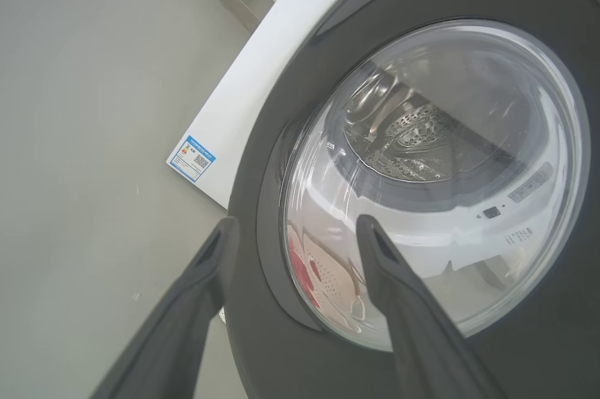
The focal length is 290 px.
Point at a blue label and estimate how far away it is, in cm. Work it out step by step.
Location: (192, 158)
Opposite edges: (179, 149), (204, 171)
Apparent span = sqrt((204 - 179)**2 + (171 - 149)**2) = 33 px
Real span ~ 6.8 cm
Distance = focal length * real span / apparent span = 290 * 6.8 / 33 = 59.8 cm
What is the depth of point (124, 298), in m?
0.520
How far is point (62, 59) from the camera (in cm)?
59.4
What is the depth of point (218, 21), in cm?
97.7
